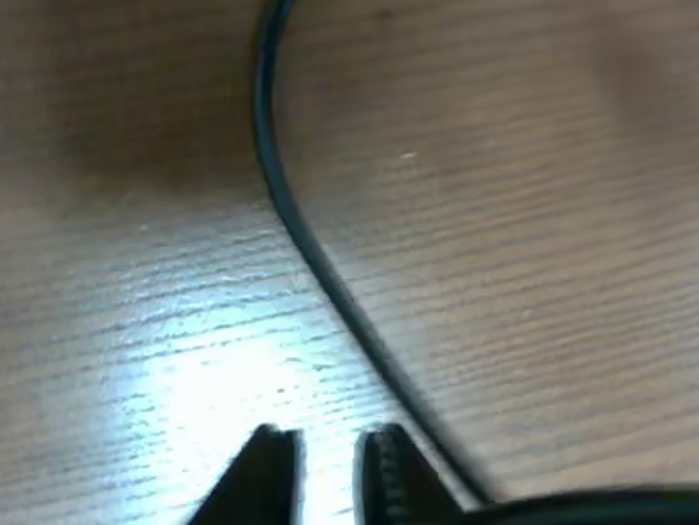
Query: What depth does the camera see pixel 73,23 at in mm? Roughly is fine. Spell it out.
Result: one hundred twenty-four millimetres
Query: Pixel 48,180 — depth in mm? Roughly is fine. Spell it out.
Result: one hundred thirty-one millimetres
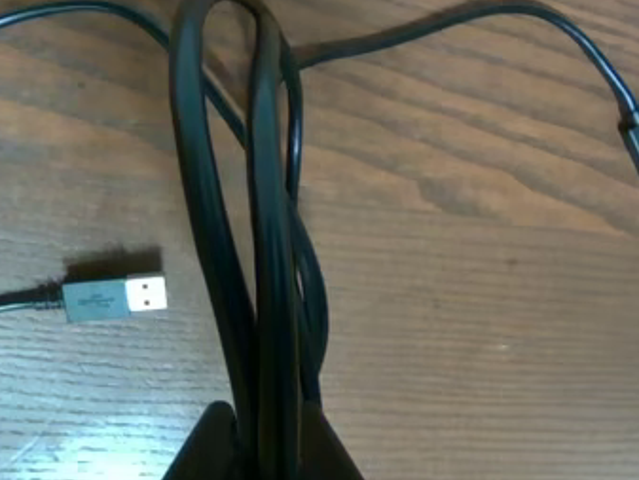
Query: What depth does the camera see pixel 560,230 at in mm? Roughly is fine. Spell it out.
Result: two hundred seventy-two millimetres
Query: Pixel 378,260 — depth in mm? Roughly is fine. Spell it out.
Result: two hundred forty-four millimetres
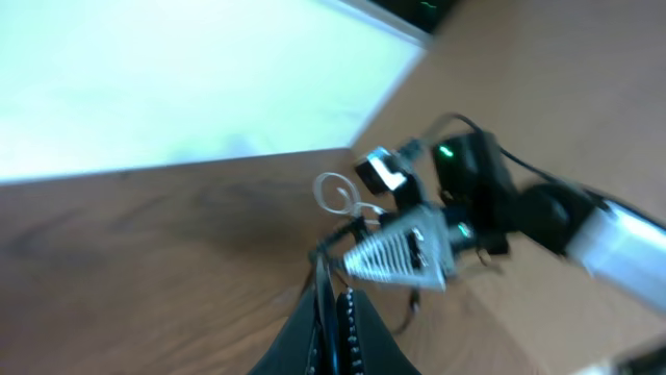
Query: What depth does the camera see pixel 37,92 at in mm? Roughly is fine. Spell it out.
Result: three hundred eighty-four millimetres
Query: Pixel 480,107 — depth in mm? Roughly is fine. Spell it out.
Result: eight hundred thirty-three millimetres
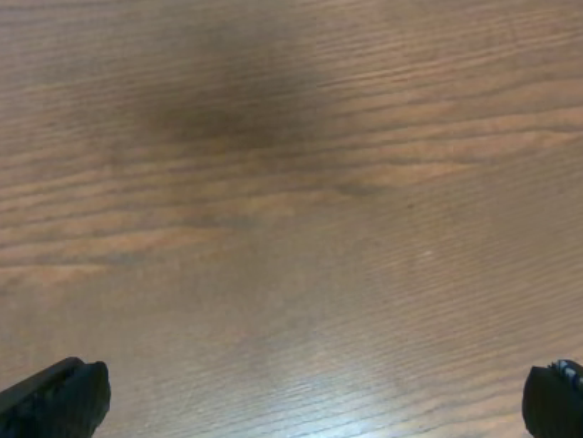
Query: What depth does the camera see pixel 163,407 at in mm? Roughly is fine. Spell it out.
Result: three hundred two millimetres
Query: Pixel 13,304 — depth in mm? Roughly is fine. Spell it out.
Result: three hundred eleven millimetres
